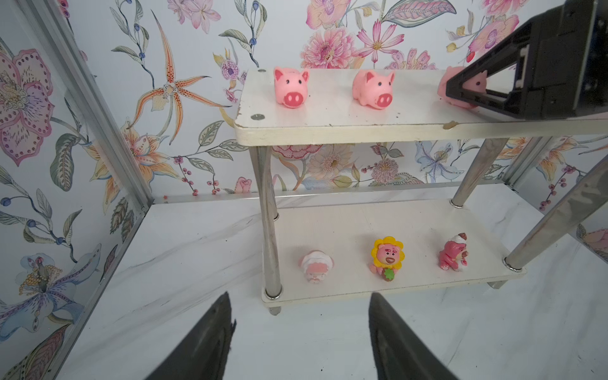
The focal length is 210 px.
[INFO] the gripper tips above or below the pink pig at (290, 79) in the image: below
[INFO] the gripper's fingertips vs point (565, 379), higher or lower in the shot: higher
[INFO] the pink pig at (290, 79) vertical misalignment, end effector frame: 8 cm up
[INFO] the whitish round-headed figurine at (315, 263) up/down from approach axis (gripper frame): 17 cm down
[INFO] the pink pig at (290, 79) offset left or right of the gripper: 1 cm to the left
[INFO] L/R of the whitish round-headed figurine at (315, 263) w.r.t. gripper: right
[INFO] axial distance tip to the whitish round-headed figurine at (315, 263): 19 cm
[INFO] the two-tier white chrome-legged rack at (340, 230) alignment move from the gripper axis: 9 cm to the right / 20 cm down
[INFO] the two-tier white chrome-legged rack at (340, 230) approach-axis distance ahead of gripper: 31 cm
